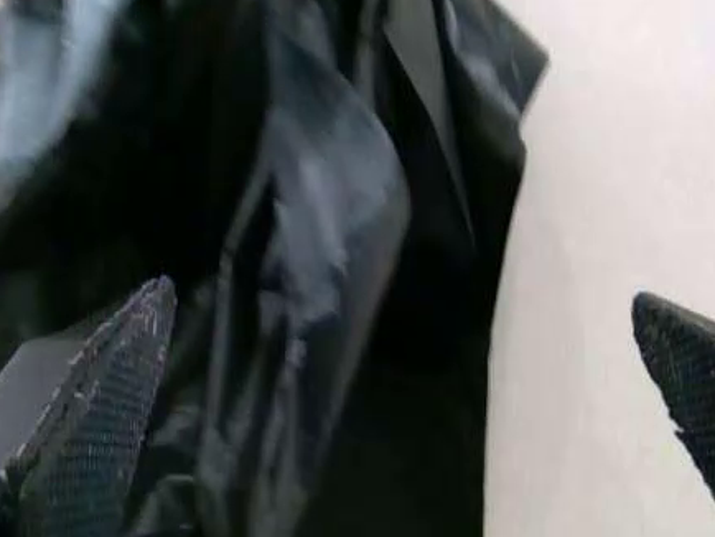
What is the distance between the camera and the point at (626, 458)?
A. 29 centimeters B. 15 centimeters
A. 29 centimeters
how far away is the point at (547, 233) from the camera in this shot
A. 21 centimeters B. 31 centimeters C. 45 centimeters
B. 31 centimeters
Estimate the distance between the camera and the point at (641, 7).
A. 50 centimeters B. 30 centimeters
B. 30 centimeters
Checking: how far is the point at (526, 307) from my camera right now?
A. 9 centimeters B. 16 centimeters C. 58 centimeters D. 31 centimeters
D. 31 centimeters
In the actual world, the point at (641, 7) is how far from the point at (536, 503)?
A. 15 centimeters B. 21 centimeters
B. 21 centimeters
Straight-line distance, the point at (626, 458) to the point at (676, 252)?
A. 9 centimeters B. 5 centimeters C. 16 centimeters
A. 9 centimeters
